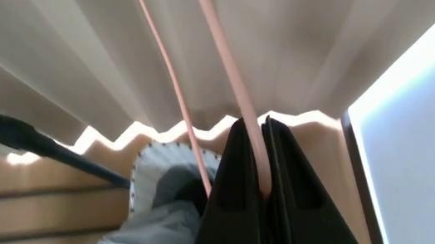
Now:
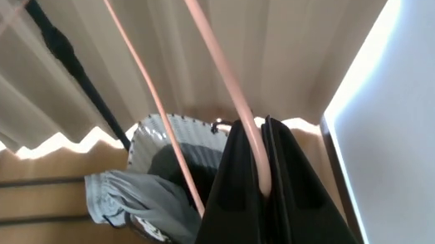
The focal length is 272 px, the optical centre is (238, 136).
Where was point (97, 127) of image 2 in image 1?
[91, 127]
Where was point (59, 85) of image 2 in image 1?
[39, 95]
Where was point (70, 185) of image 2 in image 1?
[69, 195]
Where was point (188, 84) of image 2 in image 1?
[193, 84]
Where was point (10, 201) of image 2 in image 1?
[7, 214]
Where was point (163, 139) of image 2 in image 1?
[169, 160]
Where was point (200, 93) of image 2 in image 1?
[207, 92]
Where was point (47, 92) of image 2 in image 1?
[27, 104]
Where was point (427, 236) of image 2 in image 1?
out of view
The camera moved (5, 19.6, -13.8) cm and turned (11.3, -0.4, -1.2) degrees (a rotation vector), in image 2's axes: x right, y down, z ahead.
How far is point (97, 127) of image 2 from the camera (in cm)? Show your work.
Match in image 1: (91, 127)
Lens distortion: small
Without the rotation = (91, 127) rotated by (-11.3, 0.4, 1.2) degrees = (91, 178)
Shift in y = 178 - 127 = 51 px
Pixels from centre = 178 - 136 = 42 px
Depth = (focal length * move down - pixels from centre * move ahead) / shift = (272 * 19.6 - 42 * (-13.8)) / 51 = (5331.2 - (-579.6)) / 51 = 5910.8 / 51 = 115.9 cm
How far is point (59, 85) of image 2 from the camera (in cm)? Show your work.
Match in image 1: (39, 95)
Lens distortion: small
Without the rotation = (39, 95) rotated by (-11.3, 0.4, 1.2) degrees = (44, 145)
Shift in y = 145 - 85 = 60 px
Pixels from centre = 145 - 136 = 9 px
Depth = (focal length * move down - pixels from centre * move ahead) / shift = (272 * 19.6 - 9 * (-13.8)) / 60 = (5331.2 - (-124.2)) / 60 = 5455.4 / 60 = 90.9 cm
